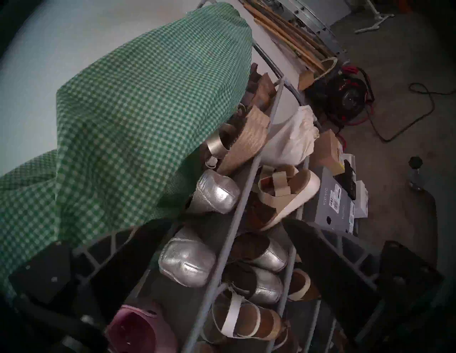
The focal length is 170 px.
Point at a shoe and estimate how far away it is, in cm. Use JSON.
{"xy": [284, 189], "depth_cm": 39.0}
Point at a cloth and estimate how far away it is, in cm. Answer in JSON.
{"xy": [135, 113], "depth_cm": 16.7}
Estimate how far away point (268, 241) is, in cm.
36.2
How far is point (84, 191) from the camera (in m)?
0.110
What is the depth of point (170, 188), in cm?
51.2
